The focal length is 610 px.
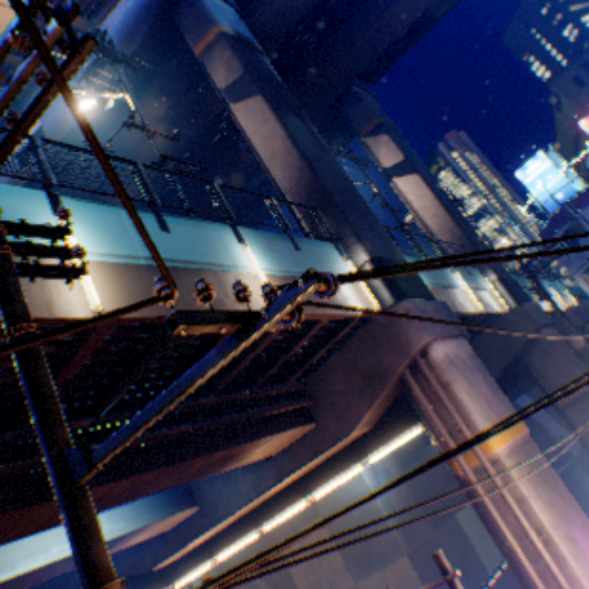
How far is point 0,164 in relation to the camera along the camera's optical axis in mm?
5116

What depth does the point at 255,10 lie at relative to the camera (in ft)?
84.3

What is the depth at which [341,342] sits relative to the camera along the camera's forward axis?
64.2ft

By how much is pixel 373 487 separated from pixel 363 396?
12.9 meters

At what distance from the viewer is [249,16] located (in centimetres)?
2585

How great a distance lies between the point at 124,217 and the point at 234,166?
2440cm

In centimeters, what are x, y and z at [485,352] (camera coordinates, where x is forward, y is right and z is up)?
(2994, 900, -248)

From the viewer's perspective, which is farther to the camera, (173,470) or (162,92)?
(162,92)

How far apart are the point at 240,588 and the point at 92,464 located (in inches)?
1258

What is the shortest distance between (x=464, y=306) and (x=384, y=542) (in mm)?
11275

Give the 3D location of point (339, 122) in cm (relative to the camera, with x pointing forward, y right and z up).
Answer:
(3590, 268, 1061)

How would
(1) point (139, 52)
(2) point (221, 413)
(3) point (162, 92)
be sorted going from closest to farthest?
(2) point (221, 413), (1) point (139, 52), (3) point (162, 92)

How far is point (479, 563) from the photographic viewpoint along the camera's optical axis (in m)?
32.5

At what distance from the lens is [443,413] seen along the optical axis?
680 inches

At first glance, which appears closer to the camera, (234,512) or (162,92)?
(234,512)

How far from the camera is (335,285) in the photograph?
338cm

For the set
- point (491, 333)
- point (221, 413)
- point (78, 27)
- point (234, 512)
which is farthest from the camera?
point (491, 333)

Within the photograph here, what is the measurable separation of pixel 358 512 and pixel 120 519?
13.7 meters

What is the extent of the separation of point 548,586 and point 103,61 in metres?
24.7

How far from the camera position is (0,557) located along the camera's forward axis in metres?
15.7

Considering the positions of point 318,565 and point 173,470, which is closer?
point 173,470

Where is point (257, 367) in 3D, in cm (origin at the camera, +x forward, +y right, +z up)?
(1688, -103, -183)

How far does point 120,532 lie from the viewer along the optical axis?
60.7 feet
